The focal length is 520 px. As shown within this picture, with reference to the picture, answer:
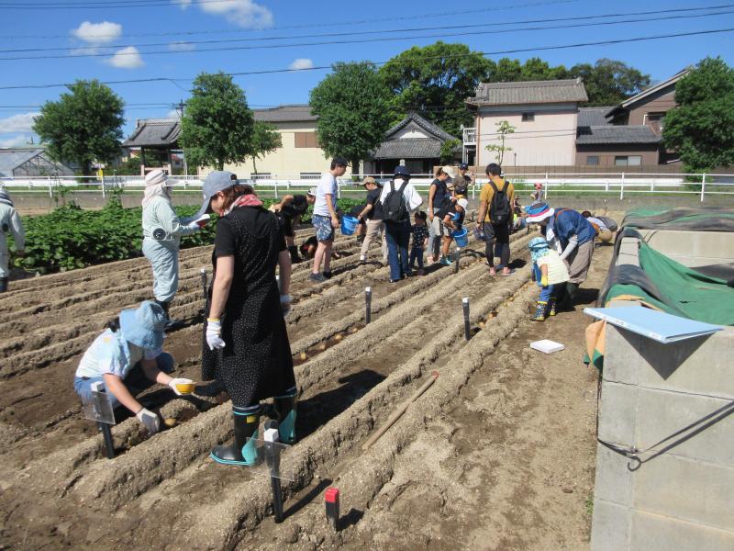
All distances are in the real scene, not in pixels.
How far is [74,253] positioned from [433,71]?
40.2 metres

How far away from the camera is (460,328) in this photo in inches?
221

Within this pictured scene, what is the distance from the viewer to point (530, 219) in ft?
21.7

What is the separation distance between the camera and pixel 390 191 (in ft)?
23.8

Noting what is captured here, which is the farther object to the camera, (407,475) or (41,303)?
(41,303)

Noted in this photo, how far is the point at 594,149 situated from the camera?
1213 inches

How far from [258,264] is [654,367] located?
78.2 inches

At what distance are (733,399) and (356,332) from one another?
378 cm

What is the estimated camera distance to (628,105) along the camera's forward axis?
34375 millimetres

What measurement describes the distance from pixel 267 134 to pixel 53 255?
2734 cm

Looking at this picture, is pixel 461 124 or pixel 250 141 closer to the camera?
pixel 250 141

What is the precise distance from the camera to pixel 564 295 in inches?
251

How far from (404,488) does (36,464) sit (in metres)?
2.17

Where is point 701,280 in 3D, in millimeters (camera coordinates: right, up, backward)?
(2628, -40, -4078)

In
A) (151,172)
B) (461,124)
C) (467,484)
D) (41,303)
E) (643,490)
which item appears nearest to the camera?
(643,490)

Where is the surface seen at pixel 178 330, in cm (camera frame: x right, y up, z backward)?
(-203, -59, -558)

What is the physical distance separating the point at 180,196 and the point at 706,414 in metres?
23.2

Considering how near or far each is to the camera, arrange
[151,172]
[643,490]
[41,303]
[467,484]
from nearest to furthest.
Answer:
[643,490] < [467,484] < [151,172] < [41,303]

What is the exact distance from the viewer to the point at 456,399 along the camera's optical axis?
13.4 ft

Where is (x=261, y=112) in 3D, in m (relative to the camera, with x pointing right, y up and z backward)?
(-8.12, 12.48, -39.78)

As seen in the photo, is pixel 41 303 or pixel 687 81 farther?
pixel 687 81

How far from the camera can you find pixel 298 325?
5918 millimetres

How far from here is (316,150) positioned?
116ft
